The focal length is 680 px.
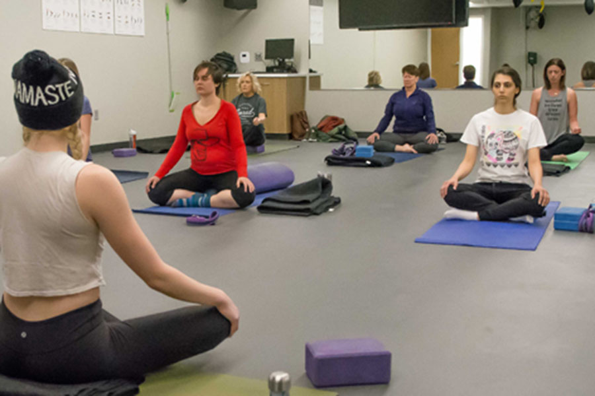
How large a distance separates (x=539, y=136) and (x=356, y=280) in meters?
1.56

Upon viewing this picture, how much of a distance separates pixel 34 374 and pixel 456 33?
901cm

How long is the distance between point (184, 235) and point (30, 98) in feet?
7.72

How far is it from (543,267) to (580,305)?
1.73 feet

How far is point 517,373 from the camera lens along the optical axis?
202cm

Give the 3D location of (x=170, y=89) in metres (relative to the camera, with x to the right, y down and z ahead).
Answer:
(-1.76, -1.51, 9.45)

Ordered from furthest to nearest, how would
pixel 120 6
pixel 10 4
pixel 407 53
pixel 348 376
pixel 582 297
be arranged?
1. pixel 407 53
2. pixel 120 6
3. pixel 10 4
4. pixel 582 297
5. pixel 348 376

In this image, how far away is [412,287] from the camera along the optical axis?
9.39ft

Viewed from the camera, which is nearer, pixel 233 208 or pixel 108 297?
pixel 108 297

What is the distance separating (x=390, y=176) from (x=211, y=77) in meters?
2.29

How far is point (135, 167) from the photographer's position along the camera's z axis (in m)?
6.83

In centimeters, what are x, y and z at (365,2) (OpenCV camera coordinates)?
(80, -229, 797)

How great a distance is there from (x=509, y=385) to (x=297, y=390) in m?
0.61

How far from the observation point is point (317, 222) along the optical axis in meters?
4.19

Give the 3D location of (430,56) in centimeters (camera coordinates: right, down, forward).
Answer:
(193, -206, 989)

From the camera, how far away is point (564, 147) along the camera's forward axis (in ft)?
21.5

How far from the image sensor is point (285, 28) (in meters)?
9.97

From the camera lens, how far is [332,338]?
91.4 inches

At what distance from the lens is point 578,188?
522cm

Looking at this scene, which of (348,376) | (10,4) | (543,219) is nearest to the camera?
(348,376)

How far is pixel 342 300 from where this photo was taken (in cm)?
272

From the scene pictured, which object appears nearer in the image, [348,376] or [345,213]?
[348,376]

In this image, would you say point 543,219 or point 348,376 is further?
point 543,219
